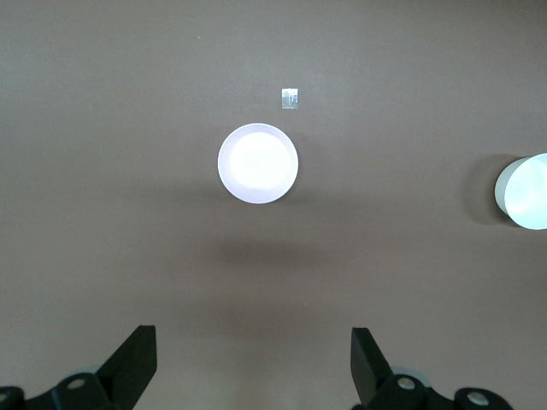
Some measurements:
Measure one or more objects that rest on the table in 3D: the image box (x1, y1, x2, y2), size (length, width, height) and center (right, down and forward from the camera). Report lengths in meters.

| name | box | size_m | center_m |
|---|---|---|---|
| white round plate | [218, 123, 298, 204] | [0.121, 0.120, 0.015] | [-0.024, -0.065, 0.526] |

